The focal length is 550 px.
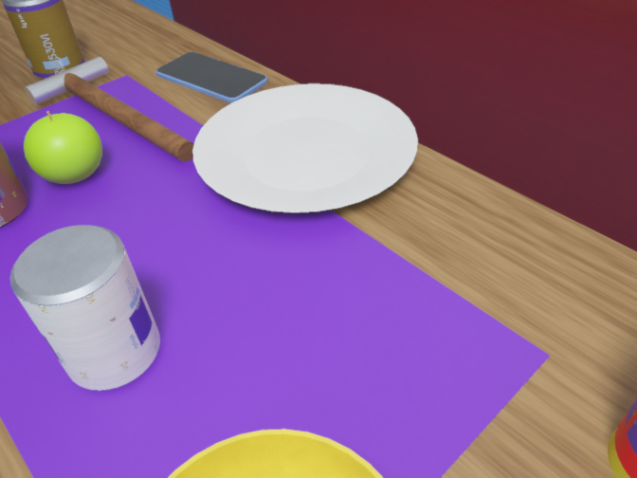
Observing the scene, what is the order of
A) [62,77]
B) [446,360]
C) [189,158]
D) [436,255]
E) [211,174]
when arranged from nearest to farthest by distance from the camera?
[446,360] → [436,255] → [211,174] → [189,158] → [62,77]

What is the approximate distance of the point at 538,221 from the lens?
1.766 ft

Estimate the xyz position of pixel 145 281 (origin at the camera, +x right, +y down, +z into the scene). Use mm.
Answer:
(-157, 38, 504)

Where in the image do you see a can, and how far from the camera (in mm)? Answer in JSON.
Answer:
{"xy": [87, 305], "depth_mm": 358}

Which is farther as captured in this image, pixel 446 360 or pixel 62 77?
pixel 62 77

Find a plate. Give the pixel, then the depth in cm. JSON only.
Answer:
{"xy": [305, 148], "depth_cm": 63.7}

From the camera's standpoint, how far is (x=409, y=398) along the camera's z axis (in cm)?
40.7

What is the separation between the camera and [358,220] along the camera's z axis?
551 mm

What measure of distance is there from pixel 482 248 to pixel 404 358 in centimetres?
14.7

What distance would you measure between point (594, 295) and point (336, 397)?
0.790ft

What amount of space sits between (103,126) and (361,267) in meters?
0.40

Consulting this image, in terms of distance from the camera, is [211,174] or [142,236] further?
[211,174]

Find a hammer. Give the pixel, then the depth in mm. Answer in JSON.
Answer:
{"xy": [108, 105], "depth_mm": 691}

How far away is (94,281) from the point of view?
1.169ft

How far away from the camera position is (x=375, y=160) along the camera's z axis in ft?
2.00

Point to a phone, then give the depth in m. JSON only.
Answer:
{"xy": [212, 77], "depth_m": 0.765}

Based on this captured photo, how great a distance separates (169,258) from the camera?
524 mm

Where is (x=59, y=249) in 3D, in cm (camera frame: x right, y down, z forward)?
(-17.7, 0.7, 37.9)

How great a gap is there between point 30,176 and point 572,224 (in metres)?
0.58

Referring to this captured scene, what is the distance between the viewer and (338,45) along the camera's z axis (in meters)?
1.10

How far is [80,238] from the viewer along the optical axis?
1.266ft
